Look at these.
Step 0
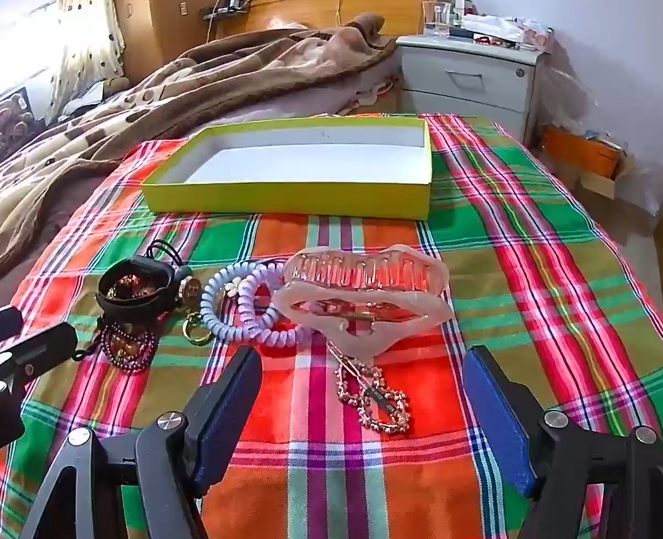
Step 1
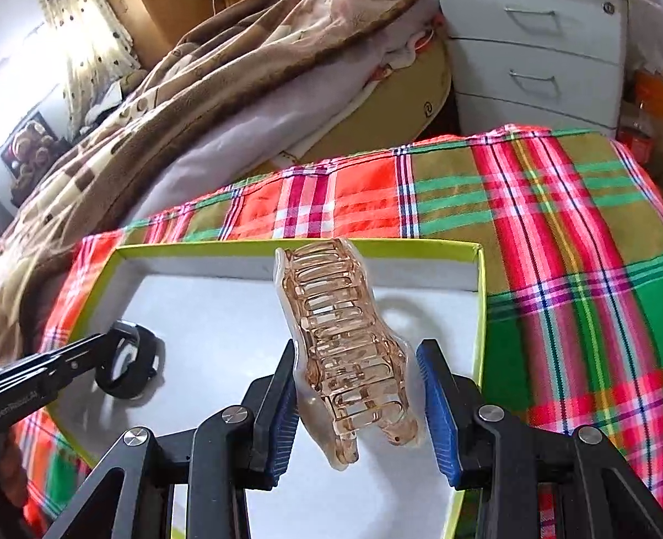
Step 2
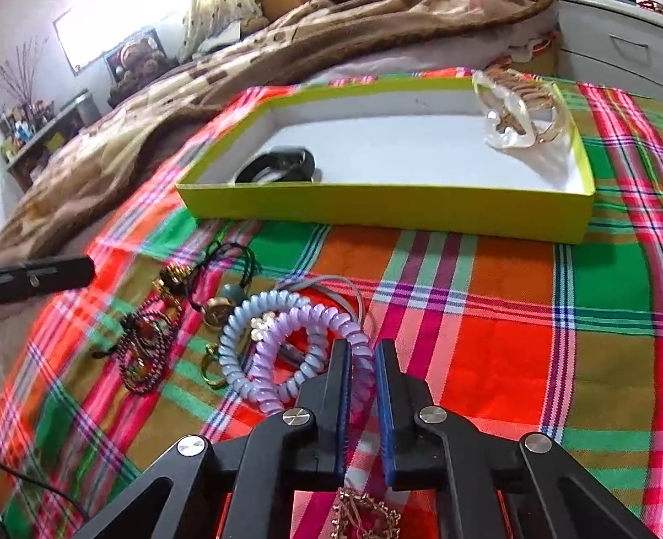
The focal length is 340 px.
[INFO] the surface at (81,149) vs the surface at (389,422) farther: The surface at (81,149).
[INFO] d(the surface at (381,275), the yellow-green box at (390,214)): 3.5 centimeters.
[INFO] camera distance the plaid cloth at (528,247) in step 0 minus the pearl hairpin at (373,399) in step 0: 6.7 centimeters.
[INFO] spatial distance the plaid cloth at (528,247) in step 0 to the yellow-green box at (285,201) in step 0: 19.4 centimeters.
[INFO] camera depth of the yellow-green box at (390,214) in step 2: 17.9 centimeters.
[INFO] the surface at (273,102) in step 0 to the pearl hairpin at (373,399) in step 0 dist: 67.1 centimeters.
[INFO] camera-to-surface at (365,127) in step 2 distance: 27.2 centimeters.
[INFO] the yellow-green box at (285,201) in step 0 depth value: 27.0 centimeters.
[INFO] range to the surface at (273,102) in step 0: 65.8 centimeters.
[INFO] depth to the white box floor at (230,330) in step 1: 18.8 centimeters.
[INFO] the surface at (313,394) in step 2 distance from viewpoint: 9.1 centimeters.
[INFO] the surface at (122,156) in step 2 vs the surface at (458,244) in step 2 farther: The surface at (122,156) in step 2.
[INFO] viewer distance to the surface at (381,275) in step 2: 16.7 centimeters.
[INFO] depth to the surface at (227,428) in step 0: 8.2 centimeters.
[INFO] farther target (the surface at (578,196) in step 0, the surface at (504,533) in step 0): The surface at (578,196) in step 0.
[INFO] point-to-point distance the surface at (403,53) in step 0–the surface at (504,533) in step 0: 102.7 centimeters.
